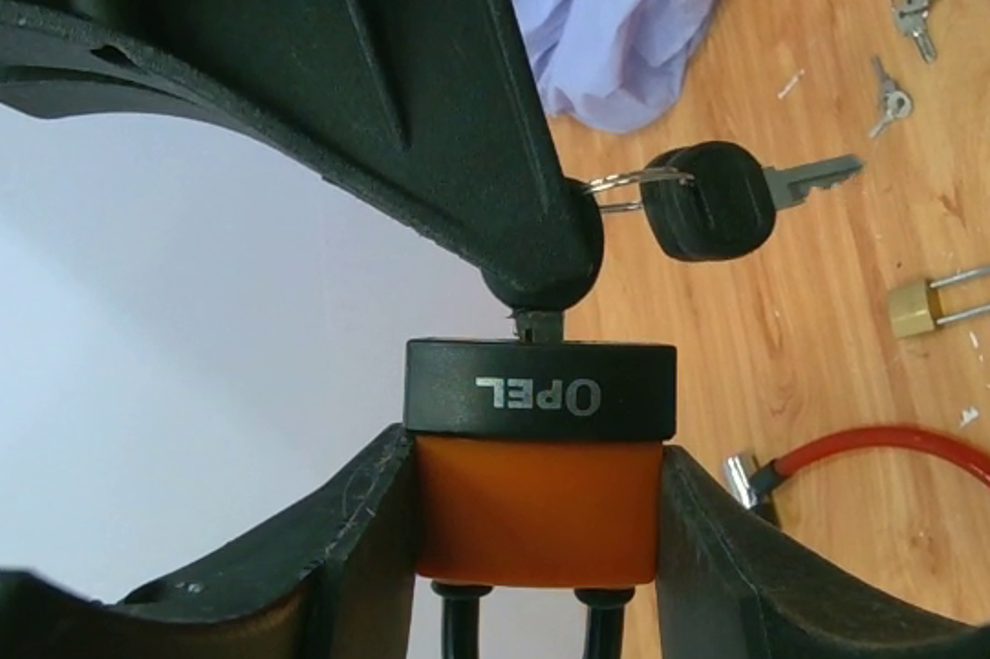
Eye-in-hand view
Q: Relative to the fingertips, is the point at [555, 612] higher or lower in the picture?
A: In the picture, the point at [555, 612] appears lower than the fingertips.
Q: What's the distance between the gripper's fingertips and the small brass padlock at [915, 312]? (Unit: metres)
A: The gap is 0.365 metres.
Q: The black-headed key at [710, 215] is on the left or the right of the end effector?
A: Right.
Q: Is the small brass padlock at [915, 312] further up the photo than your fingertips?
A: Yes.
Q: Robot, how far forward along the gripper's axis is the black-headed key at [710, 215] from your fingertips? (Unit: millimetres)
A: 32 millimetres along the approach axis.
